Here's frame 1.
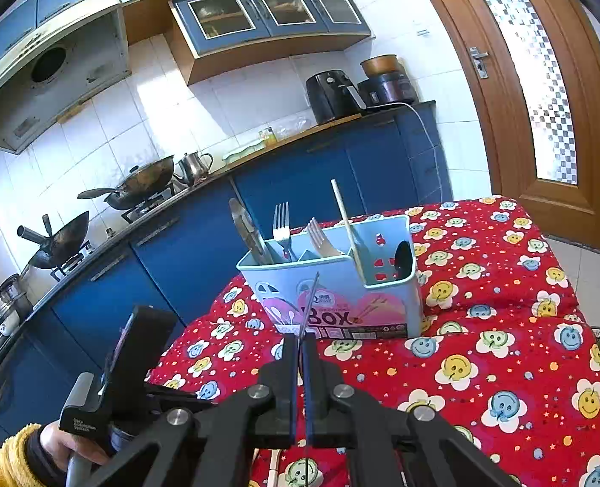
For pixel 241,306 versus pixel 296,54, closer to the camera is pixel 241,306.
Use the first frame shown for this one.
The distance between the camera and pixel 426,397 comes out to 17 cm.
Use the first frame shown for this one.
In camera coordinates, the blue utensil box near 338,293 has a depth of 24 cm.
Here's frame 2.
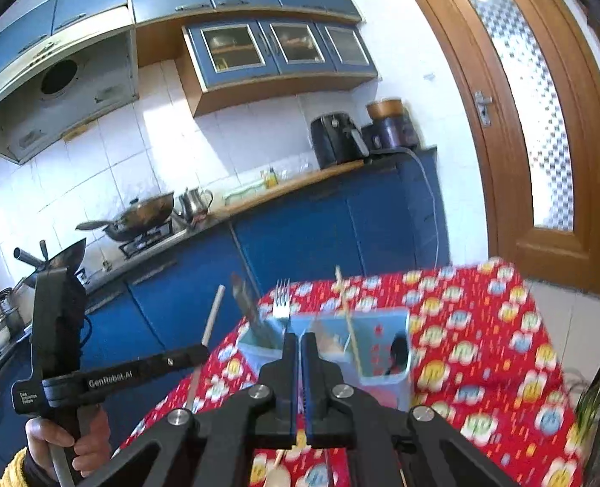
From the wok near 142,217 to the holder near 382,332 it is 86 cm.
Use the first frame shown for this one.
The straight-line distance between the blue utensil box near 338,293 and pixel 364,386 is 9 cm.
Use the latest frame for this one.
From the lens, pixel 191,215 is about 112 cm away.
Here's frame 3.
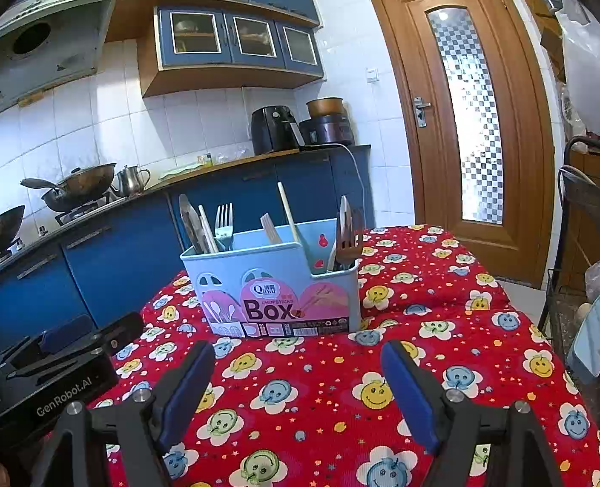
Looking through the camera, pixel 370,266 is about 39 cm away.
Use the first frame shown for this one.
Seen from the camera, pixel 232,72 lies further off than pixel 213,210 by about 39 cm.
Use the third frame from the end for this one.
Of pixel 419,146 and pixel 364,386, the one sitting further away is pixel 419,146.
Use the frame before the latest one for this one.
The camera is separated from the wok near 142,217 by 80 cm.
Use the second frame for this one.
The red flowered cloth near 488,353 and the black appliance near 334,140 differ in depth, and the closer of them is the red flowered cloth.
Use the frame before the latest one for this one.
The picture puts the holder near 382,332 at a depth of 26 cm.
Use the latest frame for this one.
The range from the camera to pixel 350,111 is 152 cm.
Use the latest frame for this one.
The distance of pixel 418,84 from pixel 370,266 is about 135 cm.
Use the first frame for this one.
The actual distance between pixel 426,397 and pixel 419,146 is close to 135 cm.
